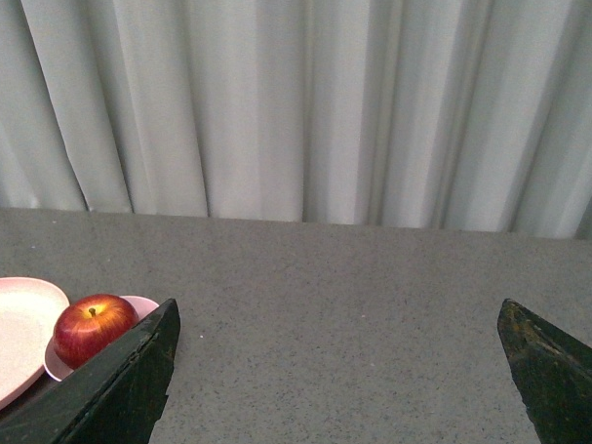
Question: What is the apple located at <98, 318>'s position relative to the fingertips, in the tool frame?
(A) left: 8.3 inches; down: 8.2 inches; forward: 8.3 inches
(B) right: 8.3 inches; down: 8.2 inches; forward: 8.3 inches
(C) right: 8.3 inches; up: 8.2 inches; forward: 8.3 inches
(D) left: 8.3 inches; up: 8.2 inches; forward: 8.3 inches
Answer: (A) left: 8.3 inches; down: 8.2 inches; forward: 8.3 inches

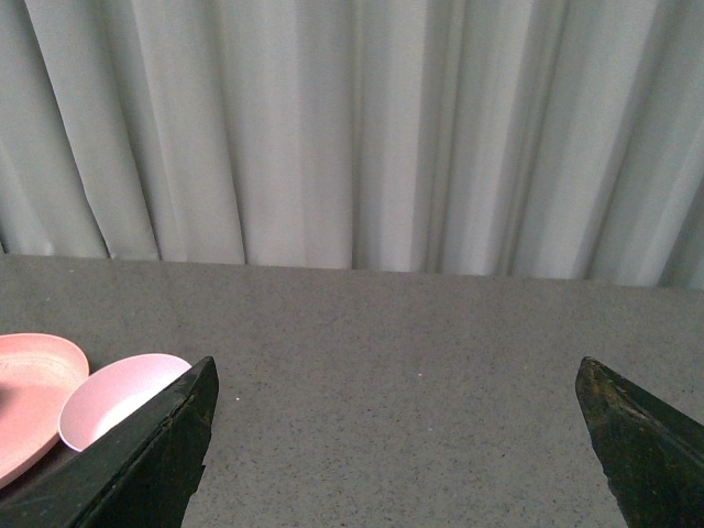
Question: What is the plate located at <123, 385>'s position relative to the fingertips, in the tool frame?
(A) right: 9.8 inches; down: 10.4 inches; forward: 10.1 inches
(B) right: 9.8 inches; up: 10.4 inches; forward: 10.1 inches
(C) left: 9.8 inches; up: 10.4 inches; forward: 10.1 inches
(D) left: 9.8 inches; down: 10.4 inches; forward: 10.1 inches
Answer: (D) left: 9.8 inches; down: 10.4 inches; forward: 10.1 inches

